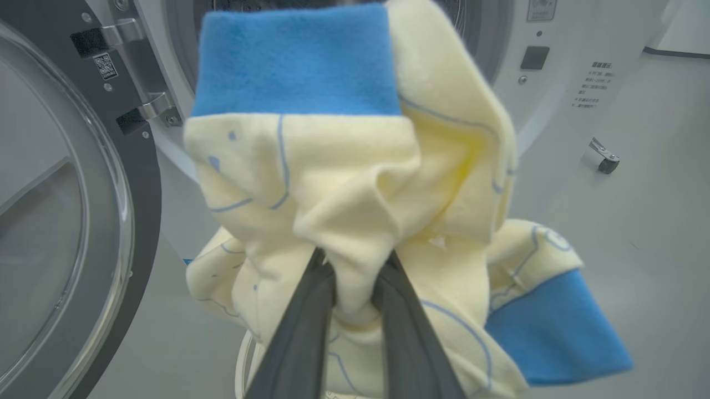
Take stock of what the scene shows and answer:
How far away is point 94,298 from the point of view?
0.660 feet

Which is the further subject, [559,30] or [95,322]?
[559,30]

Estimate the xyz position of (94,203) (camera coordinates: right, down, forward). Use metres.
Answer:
(-0.220, 0.009, 0.223)

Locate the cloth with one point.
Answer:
[343,165]

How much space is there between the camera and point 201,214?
1.332 ft

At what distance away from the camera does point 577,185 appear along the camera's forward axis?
86.4 centimetres

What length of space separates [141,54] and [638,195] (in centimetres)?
125.7

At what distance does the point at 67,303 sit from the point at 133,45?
237mm

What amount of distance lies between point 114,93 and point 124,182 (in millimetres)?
80

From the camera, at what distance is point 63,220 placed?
8.31 inches

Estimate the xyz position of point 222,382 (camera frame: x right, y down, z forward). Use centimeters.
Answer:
(-22.4, 32.5, 45.4)

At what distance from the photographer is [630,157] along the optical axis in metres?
0.997

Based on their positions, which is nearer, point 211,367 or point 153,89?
point 153,89

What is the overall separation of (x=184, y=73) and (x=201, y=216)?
212mm

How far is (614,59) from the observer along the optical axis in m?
0.245

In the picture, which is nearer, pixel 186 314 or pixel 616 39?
pixel 616 39

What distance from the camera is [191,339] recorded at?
0.508 meters

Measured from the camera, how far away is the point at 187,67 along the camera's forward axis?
0.278 metres
